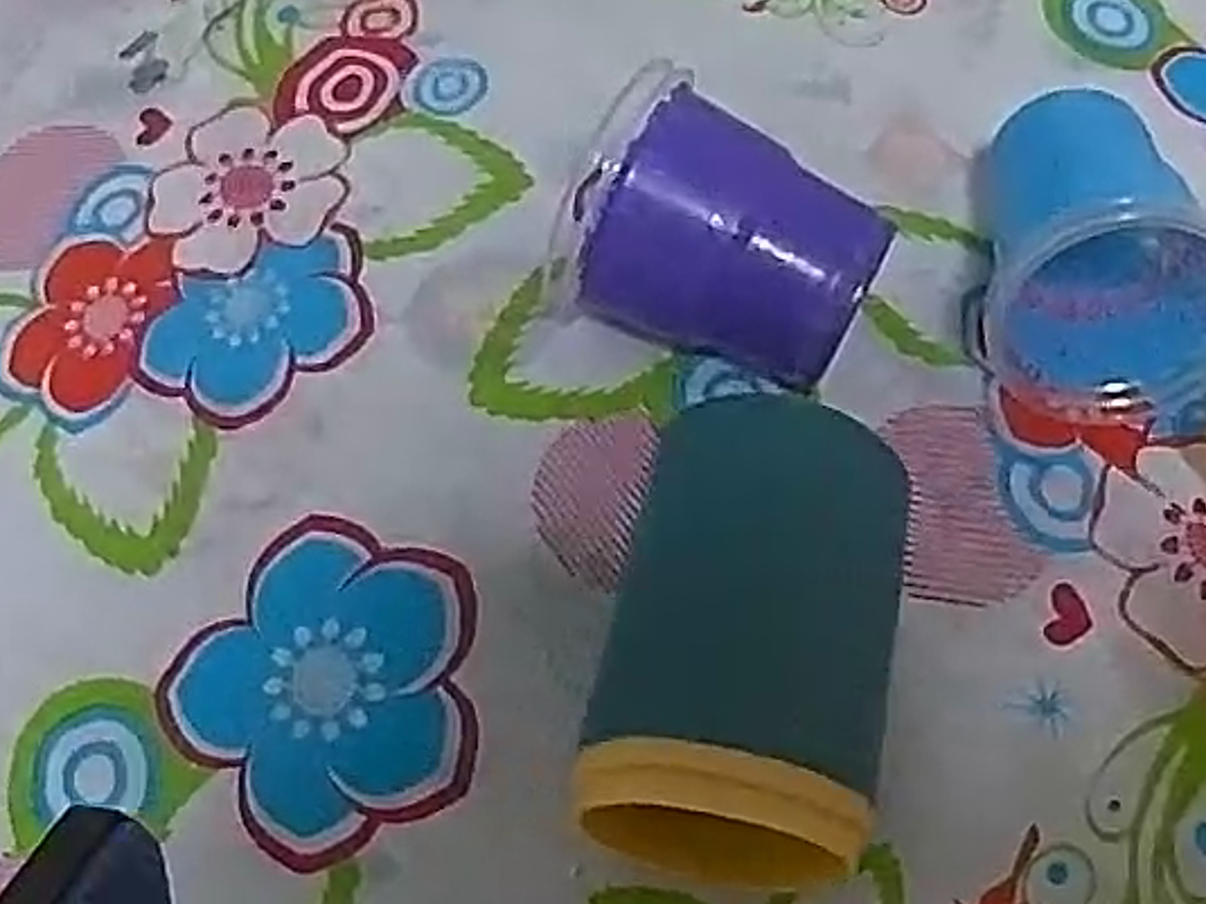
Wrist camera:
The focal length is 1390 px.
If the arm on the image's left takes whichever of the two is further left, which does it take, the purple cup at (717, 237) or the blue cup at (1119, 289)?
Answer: The purple cup.
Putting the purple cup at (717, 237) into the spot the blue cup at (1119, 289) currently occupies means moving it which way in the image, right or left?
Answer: Right.
